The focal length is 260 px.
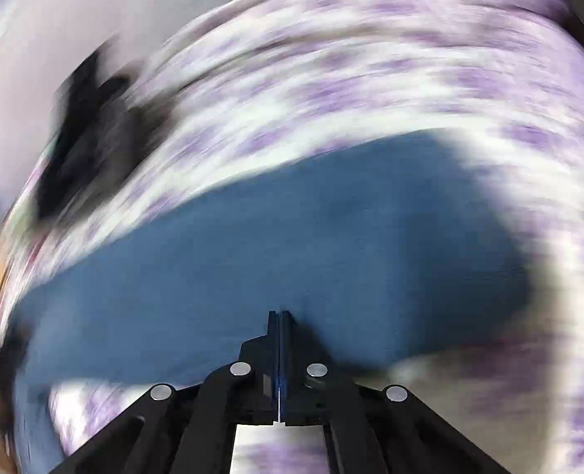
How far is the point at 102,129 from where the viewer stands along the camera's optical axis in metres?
0.224

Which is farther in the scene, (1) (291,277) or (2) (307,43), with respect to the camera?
(2) (307,43)

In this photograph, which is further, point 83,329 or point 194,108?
point 194,108

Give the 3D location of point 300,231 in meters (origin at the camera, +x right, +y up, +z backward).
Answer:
(0.005, 0.003, -0.136)

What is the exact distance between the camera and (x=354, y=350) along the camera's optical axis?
97 millimetres

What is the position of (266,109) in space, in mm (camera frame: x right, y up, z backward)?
(-24, 127, -229)

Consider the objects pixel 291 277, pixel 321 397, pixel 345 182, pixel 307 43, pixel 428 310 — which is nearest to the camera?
pixel 321 397

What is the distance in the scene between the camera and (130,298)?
0.513ft

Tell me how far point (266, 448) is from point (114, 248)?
0.701ft

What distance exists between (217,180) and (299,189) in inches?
3.08

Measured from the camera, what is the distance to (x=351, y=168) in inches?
5.86

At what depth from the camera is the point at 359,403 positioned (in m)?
0.058

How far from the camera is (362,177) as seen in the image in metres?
0.143

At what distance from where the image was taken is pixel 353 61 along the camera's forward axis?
0.743 ft

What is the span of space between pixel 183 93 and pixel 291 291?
1.219ft

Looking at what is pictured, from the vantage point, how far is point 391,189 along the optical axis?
0.131 metres

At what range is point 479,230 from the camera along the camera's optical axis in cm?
10.3

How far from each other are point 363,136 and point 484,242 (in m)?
0.108

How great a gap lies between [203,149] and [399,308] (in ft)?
0.737

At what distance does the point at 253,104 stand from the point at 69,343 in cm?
30.8

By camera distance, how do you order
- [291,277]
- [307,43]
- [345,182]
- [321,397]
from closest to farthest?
[321,397]
[291,277]
[345,182]
[307,43]

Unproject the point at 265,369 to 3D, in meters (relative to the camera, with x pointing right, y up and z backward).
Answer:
(-0.008, -0.044, -0.076)

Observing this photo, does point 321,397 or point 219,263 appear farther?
point 219,263
